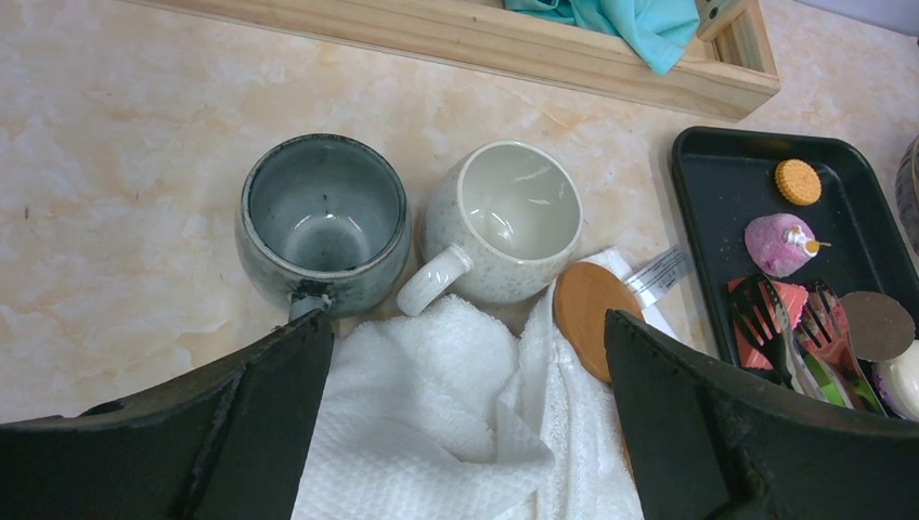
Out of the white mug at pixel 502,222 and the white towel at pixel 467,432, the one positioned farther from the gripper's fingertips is the white mug.
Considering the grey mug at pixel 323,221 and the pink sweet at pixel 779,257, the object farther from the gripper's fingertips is the pink sweet.
